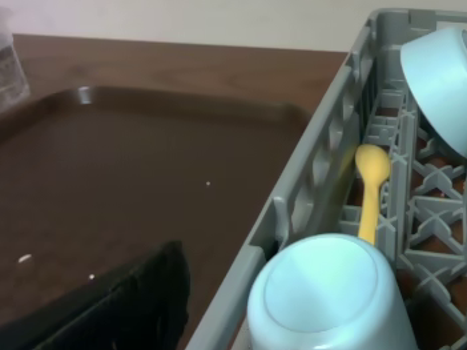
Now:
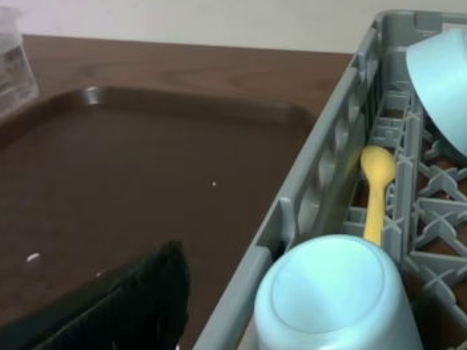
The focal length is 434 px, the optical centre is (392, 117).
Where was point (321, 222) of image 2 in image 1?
[315, 221]
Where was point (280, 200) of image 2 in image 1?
[273, 199]
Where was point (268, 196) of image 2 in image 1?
[261, 195]
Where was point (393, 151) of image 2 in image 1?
[387, 149]
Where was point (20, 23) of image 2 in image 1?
[11, 22]
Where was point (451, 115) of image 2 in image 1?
[446, 113]
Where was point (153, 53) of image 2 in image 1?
[147, 53]
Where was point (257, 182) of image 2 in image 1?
[251, 182]
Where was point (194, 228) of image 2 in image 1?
[188, 228]
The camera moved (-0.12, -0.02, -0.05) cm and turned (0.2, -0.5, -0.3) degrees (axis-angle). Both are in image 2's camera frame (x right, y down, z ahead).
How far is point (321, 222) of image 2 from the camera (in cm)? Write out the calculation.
Match in image 1: (315, 221)
Lens distortion: small
Without the rotation = (315, 221) rotated by (-0.2, 0.5, 0.3) degrees = (318, 222)
Shift in x = 318 − 321 = -3 px, too small to triangulate
Estimated depth ≈ 25.4 cm
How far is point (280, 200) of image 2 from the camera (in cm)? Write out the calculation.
Match in image 1: (273, 199)
Lens distortion: small
Without the rotation = (273, 199) rotated by (-0.2, 0.5, 0.3) degrees = (277, 200)
Shift in x = 277 − 280 = -3 px, too small to triangulate
Estimated depth ≈ 20.9 cm
